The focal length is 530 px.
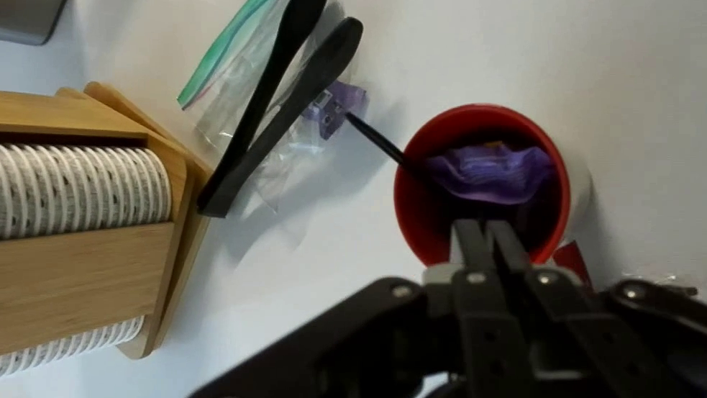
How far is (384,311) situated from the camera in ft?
0.366

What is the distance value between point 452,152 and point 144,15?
0.408 m

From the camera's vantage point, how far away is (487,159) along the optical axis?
263 millimetres

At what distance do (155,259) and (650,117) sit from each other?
408 mm

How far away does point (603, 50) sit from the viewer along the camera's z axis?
31.1 centimetres

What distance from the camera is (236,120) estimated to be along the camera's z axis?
477mm

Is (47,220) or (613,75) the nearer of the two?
(613,75)

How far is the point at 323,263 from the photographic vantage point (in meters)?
0.438

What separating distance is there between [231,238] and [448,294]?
1.292 ft

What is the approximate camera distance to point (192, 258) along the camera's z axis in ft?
1.710

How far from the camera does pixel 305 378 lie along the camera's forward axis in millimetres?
93

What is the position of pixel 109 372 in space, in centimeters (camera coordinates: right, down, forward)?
(-28.2, 20.1, 62.8)

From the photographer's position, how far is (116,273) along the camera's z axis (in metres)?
0.457

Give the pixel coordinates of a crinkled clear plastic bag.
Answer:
[239, 82]

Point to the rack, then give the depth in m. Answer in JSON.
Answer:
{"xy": [41, 272], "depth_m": 0.401}

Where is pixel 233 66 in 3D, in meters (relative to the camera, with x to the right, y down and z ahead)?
(-0.105, -0.116, 0.470)

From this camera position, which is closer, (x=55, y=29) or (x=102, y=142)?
(x=102, y=142)

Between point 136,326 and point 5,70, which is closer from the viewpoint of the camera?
point 136,326

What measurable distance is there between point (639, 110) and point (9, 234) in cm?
42.1
